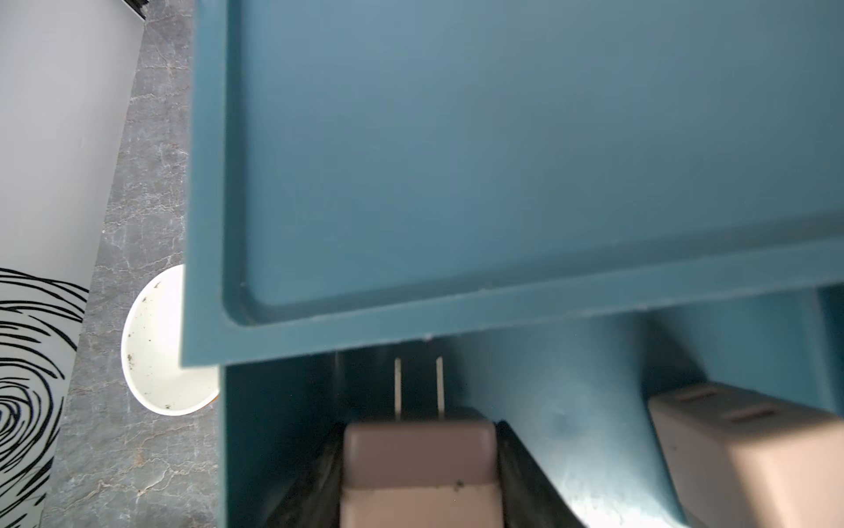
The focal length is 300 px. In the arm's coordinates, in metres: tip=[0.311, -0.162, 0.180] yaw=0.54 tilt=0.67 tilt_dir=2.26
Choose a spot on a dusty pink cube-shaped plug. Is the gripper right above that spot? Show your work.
Dusty pink cube-shaped plug: at (418, 456)
Spot straight below the gripper: (419, 434)
Error right in the picture: about 0.002 m
Error up in the picture: about 0.002 m
Picture right, in the arm's axes = (cos(yaw), sin(yaw)) = (cos(0.54), sin(0.54)) = (0.858, 0.514)
Picture up, in the arm's axes = (-sin(yaw), cos(yaw)) = (-0.514, 0.858)
Move = error right * picture right + error up * picture up = 0.002 * (0.858, 0.514) + 0.002 * (-0.514, 0.858) = (0.001, 0.003) m
New position = tip + move = (0.311, -0.162) + (0.001, 0.003) = (0.312, -0.159) m
Length of the move = sqrt(0.001^2 + 0.003^2) = 0.003 m
Lined up (within 0.02 m)? 0.003 < 0.02, so yes
